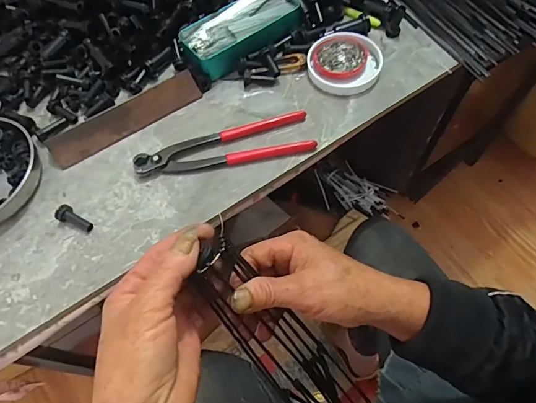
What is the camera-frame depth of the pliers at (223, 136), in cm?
43.7
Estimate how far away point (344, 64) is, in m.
0.474
